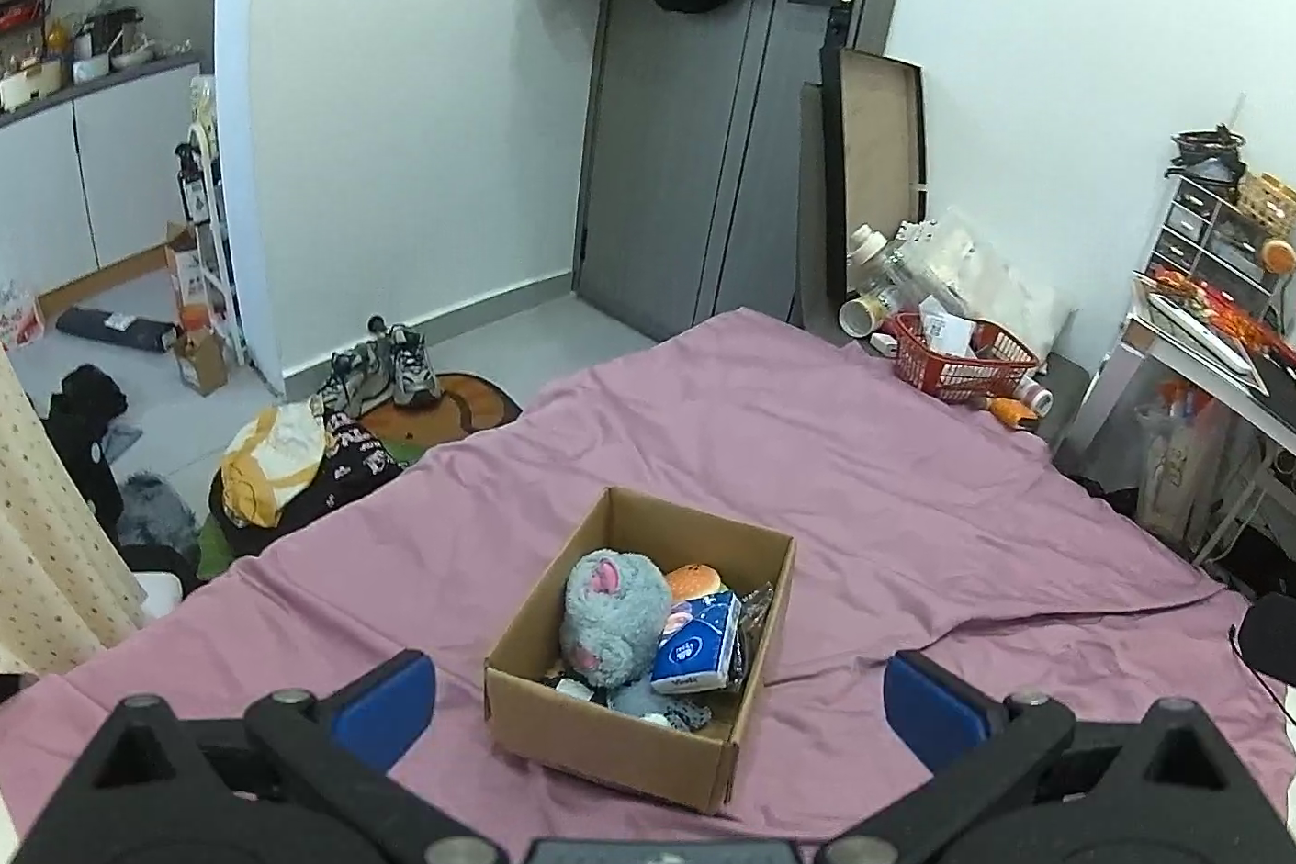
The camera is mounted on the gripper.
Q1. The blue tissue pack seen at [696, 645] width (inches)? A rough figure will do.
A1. 2 in

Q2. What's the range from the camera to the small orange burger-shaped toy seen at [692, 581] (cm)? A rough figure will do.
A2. 50 cm

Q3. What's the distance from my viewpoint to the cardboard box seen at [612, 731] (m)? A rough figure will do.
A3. 0.36 m

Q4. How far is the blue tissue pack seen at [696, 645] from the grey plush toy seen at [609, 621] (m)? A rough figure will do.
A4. 0.06 m

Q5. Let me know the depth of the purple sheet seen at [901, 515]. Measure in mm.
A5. 652 mm

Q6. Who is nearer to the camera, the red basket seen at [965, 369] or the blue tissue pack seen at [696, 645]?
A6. The blue tissue pack

